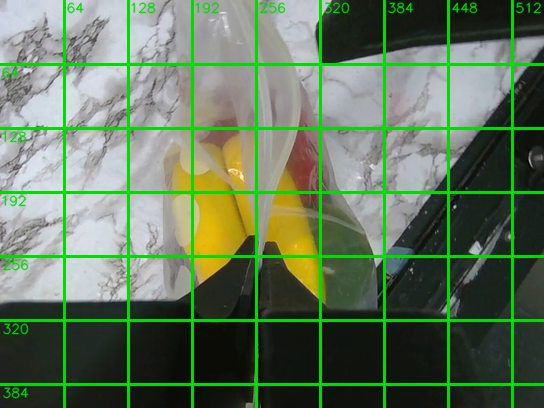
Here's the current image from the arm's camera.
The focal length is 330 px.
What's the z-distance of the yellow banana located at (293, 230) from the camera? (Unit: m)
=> Its depth is about 0.177 m.
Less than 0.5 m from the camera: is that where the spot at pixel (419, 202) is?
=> Yes
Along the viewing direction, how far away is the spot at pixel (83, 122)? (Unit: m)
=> The spot at pixel (83, 122) sits about 0.323 m away.
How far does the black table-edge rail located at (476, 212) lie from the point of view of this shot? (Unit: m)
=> Close to 0.381 m.
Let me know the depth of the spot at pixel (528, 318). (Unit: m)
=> Its depth is about 0.387 m.
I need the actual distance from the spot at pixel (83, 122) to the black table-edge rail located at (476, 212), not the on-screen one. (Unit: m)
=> Best guess: 0.433 m.
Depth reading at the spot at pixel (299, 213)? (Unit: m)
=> The camera is 0.184 m from the spot at pixel (299, 213).
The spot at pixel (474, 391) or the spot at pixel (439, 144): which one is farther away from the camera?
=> It would be the spot at pixel (439, 144).
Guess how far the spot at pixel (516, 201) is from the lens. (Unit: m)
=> It's about 0.385 m away.
